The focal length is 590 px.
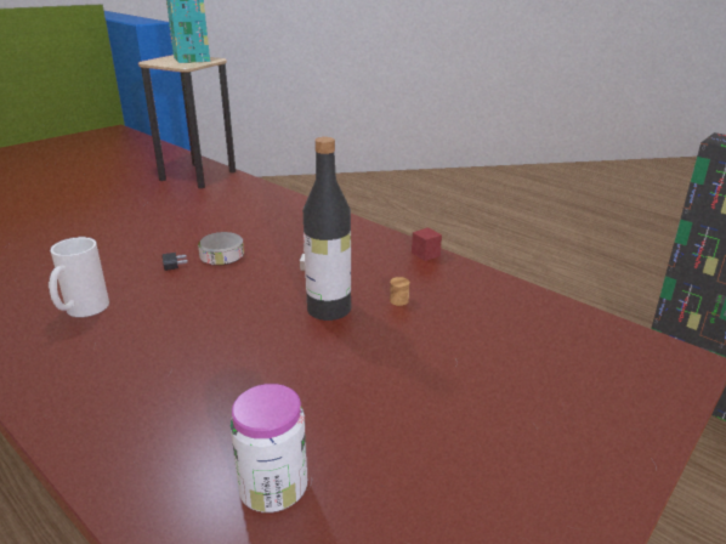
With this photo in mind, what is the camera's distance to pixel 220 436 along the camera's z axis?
77.2cm

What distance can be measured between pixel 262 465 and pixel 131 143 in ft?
4.823

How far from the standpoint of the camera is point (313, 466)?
0.726 meters

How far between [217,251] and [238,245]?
0.042 meters

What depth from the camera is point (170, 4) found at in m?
1.356

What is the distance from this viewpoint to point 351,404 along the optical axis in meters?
0.819

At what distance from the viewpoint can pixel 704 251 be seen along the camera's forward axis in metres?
1.514

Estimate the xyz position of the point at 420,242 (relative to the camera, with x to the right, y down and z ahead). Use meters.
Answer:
(0.116, -0.060, 1.171)

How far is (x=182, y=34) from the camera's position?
139.0 centimetres

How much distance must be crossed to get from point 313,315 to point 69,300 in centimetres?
39.5

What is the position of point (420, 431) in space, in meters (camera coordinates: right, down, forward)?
(0.076, 0.208, 0.773)

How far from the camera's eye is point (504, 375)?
0.868m

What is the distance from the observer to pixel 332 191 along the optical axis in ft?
2.959

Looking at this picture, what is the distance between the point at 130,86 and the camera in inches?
75.85

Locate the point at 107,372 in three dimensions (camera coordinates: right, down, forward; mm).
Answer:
(-368, 144, 885)

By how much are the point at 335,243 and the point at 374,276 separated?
215mm

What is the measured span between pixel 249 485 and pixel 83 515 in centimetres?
18.7
